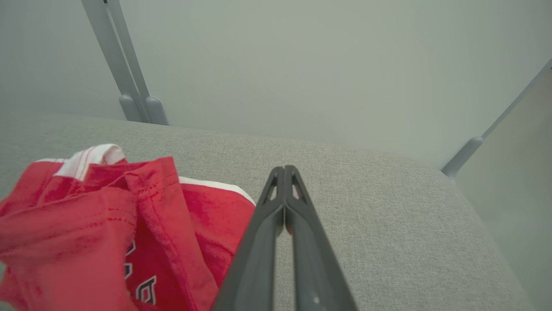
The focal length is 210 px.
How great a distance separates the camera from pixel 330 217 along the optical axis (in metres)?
0.229

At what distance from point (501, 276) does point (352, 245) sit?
0.550 ft

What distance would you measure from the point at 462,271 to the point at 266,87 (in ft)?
1.607

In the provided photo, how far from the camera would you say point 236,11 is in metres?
0.430

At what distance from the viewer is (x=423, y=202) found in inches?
10.50

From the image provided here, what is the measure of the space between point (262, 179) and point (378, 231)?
13.9 centimetres

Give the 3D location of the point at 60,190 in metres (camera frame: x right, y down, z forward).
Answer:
(-0.136, 0.023, 0.129)

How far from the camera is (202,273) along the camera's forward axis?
0.399ft

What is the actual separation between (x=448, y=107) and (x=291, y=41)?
0.455m

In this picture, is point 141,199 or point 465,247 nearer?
point 141,199

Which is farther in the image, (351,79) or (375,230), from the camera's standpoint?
(351,79)

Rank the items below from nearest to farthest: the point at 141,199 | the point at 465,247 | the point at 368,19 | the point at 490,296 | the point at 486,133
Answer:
the point at 141,199 < the point at 490,296 < the point at 465,247 < the point at 368,19 < the point at 486,133

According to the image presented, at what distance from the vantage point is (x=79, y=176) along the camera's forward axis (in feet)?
0.438

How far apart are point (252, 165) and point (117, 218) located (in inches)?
6.87

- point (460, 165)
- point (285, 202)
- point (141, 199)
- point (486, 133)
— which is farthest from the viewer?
point (460, 165)

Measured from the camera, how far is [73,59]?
503 millimetres

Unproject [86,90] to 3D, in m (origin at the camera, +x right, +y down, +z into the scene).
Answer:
(-0.513, -0.174, 0.559)

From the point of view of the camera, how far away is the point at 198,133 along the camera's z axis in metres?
0.323

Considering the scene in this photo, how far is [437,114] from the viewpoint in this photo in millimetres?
572

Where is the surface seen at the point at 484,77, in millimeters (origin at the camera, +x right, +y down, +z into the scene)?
(511, -187, 495)

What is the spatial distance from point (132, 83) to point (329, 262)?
0.663 meters

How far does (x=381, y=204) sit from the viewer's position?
0.834 ft

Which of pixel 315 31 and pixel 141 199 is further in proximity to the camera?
pixel 315 31
